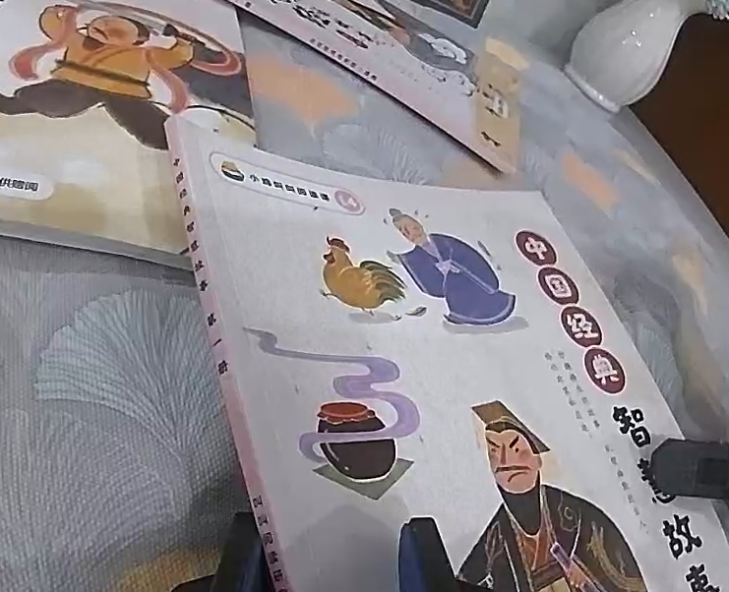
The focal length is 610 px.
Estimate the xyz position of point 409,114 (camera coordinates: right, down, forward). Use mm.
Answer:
(22, -88, 282)

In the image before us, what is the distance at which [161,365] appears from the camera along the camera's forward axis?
0.429 ft

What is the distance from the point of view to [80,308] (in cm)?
12.9

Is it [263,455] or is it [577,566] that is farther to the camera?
[577,566]

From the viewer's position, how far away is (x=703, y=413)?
249mm

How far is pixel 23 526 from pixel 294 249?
103 millimetres

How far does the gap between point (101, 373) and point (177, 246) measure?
4.0 cm

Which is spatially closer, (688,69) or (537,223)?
(537,223)

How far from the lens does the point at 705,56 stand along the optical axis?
59.4 cm

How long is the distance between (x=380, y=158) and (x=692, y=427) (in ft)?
0.58

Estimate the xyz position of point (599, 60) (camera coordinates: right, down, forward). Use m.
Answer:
(0.240, -0.246, 0.553)

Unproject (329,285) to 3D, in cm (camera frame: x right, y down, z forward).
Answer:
(-1.0, -0.3, 16.7)

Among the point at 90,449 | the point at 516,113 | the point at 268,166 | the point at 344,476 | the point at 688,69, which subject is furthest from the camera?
the point at 688,69

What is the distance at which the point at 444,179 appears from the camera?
25.5cm

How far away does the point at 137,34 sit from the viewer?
20.4 centimetres

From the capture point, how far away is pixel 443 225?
22.1 centimetres

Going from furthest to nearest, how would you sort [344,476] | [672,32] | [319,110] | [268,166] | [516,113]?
[672,32], [516,113], [319,110], [268,166], [344,476]

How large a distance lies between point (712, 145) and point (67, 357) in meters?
0.69

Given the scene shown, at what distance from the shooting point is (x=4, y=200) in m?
0.13

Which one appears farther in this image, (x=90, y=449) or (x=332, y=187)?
(x=332, y=187)

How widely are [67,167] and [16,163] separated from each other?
1.4 centimetres

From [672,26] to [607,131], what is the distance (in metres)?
0.16

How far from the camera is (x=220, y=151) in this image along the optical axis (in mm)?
178
